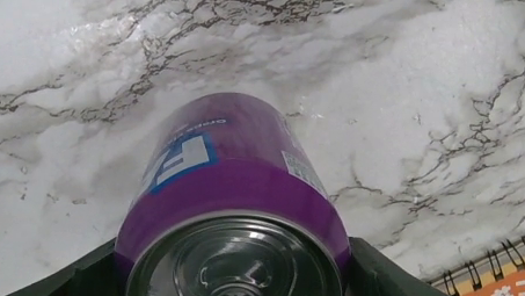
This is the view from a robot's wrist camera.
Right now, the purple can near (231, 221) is 4.5 cm from the gripper tips.
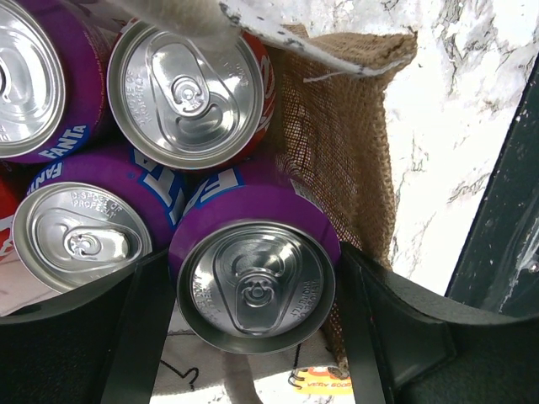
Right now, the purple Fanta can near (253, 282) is 3.7 cm from the gripper tips.
